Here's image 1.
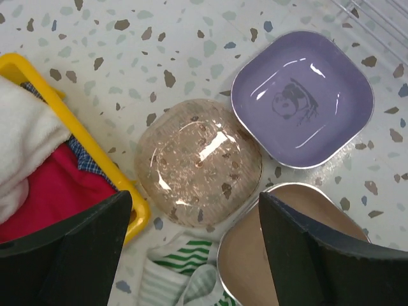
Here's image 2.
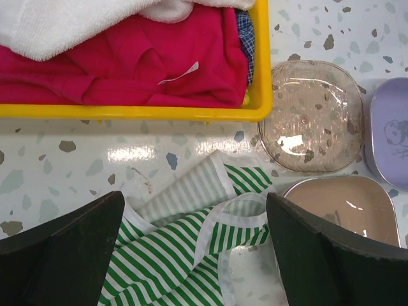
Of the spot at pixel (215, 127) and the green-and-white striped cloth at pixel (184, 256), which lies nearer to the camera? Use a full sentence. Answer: From the camera's viewpoint, the closer of the spot at pixel (215, 127) and the green-and-white striped cloth at pixel (184, 256) is the green-and-white striped cloth at pixel (184, 256).
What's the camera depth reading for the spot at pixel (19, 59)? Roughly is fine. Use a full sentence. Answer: Along the camera's viewing axis, the spot at pixel (19, 59) is 221 mm out.
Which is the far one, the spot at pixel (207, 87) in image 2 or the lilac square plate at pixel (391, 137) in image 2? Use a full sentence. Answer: Of the spot at pixel (207, 87) in image 2 and the lilac square plate at pixel (391, 137) in image 2, the more remote from the camera is the lilac square plate at pixel (391, 137) in image 2.
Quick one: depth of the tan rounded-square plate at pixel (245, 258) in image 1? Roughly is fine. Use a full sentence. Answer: The distance from the camera to the tan rounded-square plate at pixel (245, 258) in image 1 comes out to 285 mm.
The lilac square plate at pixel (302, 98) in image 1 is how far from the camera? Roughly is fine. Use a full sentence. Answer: From the lens, the lilac square plate at pixel (302, 98) in image 1 is about 317 mm away.
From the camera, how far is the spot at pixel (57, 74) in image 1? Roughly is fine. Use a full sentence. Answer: Measured from the camera, the spot at pixel (57, 74) in image 1 is 335 mm away.
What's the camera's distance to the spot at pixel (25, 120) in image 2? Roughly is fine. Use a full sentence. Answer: The range from the camera to the spot at pixel (25, 120) in image 2 is 286 mm.
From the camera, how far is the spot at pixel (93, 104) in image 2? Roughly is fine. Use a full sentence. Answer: The camera sees the spot at pixel (93, 104) in image 2 at a depth of 232 mm.
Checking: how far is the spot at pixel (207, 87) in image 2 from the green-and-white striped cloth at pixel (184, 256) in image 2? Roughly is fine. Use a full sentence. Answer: The vector from the spot at pixel (207, 87) in image 2 to the green-and-white striped cloth at pixel (184, 256) in image 2 has a length of 170 mm.
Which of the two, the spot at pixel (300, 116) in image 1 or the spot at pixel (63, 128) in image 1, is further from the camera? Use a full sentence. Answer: Depth comparison of the spot at pixel (300, 116) in image 1 and the spot at pixel (63, 128) in image 1: the farther is the spot at pixel (300, 116) in image 1.
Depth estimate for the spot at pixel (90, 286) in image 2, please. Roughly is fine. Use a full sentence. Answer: The range from the camera to the spot at pixel (90, 286) in image 2 is 105 mm.
